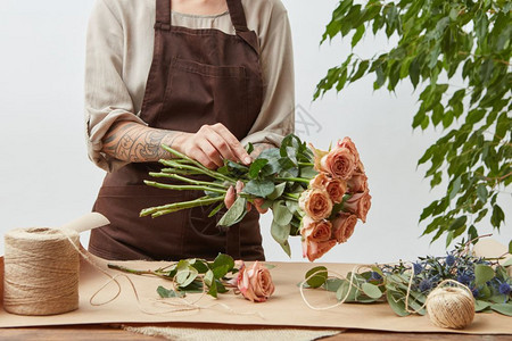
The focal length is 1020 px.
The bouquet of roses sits 2.17 meters from the camera.
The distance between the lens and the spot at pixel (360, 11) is 2.82 meters.
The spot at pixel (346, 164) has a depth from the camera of 2.07 meters.
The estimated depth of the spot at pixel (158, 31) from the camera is 2.73 meters.
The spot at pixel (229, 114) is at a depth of 2.75 meters.
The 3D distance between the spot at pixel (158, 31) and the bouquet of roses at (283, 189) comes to 0.76 meters.
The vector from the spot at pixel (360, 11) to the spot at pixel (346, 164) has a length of 0.86 meters.
